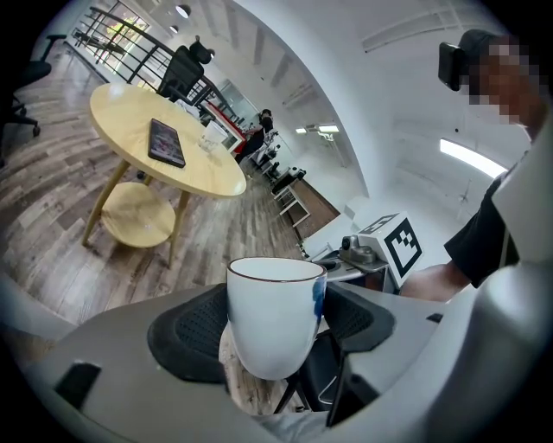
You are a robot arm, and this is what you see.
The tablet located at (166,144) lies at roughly 0.21 meters from the camera.
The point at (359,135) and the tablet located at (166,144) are 2.69 meters apart.
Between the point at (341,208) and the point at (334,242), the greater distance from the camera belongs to the point at (341,208).
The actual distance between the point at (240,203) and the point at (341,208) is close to 2.57 meters.
